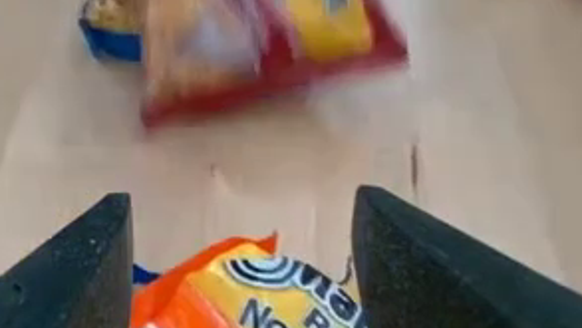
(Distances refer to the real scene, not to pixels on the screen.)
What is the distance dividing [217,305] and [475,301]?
11.8 cm

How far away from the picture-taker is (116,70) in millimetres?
314

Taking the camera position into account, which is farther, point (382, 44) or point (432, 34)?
point (432, 34)

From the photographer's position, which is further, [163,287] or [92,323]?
[163,287]

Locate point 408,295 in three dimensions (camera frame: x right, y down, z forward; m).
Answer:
(0.015, 0.017, 0.090)

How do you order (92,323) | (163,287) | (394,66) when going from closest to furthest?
(92,323), (163,287), (394,66)

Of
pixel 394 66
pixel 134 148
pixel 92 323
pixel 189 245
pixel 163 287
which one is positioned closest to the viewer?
pixel 92 323

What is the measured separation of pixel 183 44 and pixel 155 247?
0.281 feet

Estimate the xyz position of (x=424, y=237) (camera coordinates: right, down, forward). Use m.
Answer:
(0.017, 0.010, 0.091)

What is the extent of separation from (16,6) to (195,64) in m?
0.143

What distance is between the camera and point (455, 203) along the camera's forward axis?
28.5 cm

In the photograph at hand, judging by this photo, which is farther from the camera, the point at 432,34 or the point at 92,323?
the point at 432,34

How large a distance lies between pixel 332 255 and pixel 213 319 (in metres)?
0.091

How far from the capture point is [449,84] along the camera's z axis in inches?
12.88

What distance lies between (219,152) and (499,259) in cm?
21.2

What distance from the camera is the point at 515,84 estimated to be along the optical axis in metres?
0.330

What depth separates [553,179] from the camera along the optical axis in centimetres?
29.7

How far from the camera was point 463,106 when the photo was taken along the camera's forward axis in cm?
31.8

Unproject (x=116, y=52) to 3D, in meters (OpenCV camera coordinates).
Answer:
(-0.088, -0.056, 0.314)

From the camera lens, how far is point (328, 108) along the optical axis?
0.311 meters

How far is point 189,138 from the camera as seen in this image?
0.292 m

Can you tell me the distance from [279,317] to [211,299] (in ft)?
0.064

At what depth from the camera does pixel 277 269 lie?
193mm
